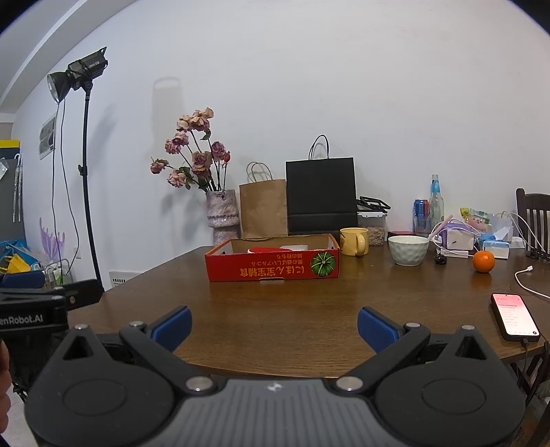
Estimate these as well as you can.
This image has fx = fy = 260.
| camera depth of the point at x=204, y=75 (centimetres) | 99.2 |
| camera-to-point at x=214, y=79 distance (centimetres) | 98.7 |
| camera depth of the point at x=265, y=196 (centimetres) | 99.9 |
